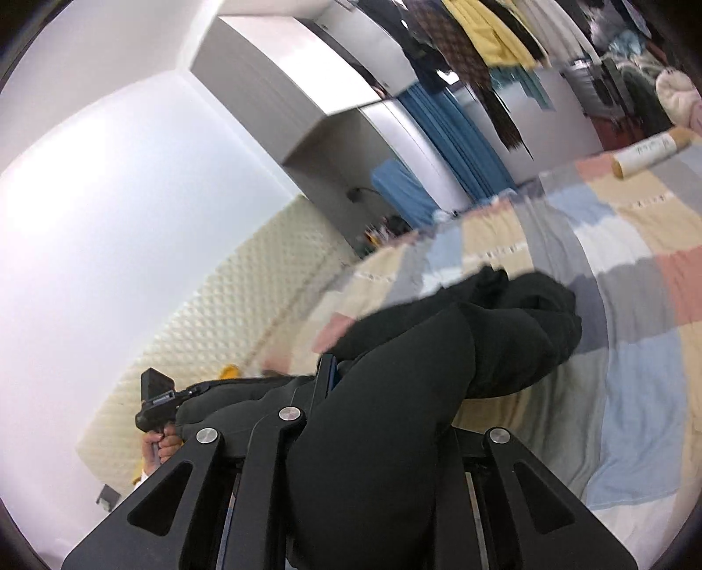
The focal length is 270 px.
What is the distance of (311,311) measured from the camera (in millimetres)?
1137

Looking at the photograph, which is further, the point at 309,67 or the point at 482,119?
the point at 482,119

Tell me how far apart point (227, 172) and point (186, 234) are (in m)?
0.45

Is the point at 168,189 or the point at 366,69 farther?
the point at 366,69

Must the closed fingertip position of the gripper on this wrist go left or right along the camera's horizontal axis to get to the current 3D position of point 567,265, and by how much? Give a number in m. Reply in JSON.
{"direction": "right", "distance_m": 0.473}

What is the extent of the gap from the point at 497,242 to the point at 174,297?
126.5cm

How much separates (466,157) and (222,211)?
1824mm

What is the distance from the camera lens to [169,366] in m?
0.86

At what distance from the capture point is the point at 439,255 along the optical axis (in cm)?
90.5

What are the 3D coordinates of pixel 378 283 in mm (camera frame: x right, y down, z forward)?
(121, -40, 1077)

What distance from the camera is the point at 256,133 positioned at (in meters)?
1.31

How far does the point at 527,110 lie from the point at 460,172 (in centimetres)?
83.5

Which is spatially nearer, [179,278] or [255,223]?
[179,278]

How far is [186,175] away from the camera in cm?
112.6

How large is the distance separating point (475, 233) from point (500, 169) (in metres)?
1.47

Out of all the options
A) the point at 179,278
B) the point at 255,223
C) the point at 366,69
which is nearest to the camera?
the point at 179,278

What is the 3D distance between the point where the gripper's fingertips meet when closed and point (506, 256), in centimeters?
68.6

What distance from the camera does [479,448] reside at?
0.07 metres

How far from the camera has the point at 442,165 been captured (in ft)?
6.03

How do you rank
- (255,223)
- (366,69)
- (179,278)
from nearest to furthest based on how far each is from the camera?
(179,278) < (255,223) < (366,69)

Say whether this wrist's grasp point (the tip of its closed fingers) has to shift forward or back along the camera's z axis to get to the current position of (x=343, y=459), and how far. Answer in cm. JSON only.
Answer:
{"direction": "back", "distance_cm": 7.0}

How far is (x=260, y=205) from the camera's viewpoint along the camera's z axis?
1392mm

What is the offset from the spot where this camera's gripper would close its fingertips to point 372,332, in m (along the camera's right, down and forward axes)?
(0.025, 0.006, 0.160)

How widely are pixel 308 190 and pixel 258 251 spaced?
20.97 inches

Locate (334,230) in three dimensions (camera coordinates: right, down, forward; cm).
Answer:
(-8.2, -35.2, 150.3)

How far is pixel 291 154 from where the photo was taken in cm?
136.3

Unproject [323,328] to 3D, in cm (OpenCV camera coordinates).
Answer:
(-9.1, 12.7, 96.7)
